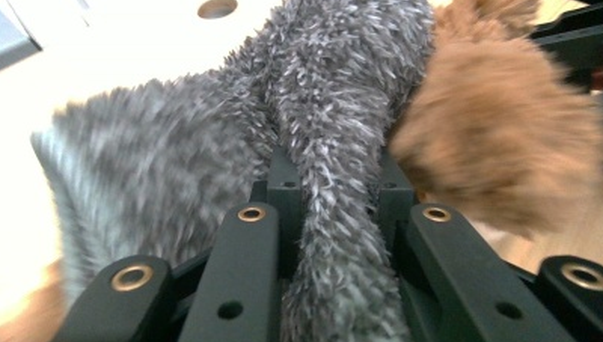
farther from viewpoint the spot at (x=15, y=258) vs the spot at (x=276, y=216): the spot at (x=15, y=258)
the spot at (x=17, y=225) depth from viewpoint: 10 inches
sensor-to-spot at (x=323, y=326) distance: 3 inches
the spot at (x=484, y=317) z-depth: 2 inches
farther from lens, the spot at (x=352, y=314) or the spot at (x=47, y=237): the spot at (x=47, y=237)
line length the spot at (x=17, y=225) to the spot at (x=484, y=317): 12 inches
